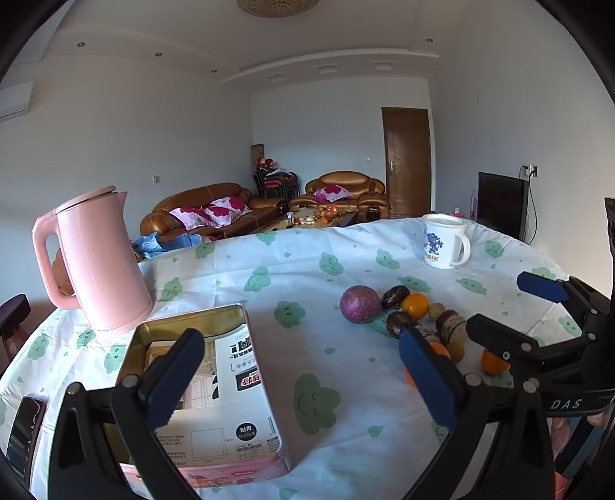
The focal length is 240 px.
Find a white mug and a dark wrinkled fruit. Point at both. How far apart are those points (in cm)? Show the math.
White mug: at (445, 231), depth ≈ 38.2 cm
Dark wrinkled fruit: at (391, 299), depth ≈ 30.2 cm
Gap in the image plane ≈ 18.4 cm
Depth gap = 38.2 - 30.2 = 8.0 cm
Total distance = sqrt(gap in the image plane^2 + depth gap^2) = sqrt(18.4^2 + 8.0^2) = 20.1 cm
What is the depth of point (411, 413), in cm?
16.2
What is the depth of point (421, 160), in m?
3.592
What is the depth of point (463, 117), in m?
2.071
